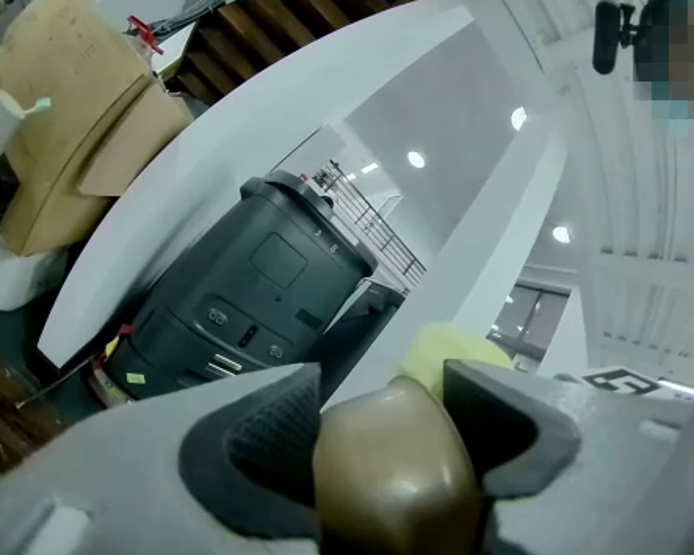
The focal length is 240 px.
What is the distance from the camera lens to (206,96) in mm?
1654

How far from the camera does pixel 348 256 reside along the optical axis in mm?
855

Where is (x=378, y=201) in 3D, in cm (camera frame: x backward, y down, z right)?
(-627.5, -211.1, 84.3)

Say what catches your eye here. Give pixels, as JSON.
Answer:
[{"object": "bowl", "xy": [393, 491]}]

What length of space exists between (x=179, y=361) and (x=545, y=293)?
7126 mm

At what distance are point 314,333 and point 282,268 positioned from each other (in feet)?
0.91

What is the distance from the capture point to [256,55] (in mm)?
1362

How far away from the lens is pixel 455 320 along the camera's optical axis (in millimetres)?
644

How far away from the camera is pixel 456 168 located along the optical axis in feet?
15.09

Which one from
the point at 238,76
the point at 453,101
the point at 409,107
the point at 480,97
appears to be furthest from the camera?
the point at 409,107

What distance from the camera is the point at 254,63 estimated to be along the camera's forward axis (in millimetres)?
1447

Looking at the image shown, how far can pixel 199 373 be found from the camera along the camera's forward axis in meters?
0.69

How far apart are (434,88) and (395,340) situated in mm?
4785

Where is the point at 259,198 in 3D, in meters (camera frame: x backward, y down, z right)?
(-0.715, -0.245, -0.283)

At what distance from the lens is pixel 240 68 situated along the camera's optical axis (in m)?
1.43

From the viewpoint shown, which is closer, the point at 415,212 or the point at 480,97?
the point at 480,97

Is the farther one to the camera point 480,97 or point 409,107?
point 409,107

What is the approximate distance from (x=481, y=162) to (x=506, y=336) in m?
4.44
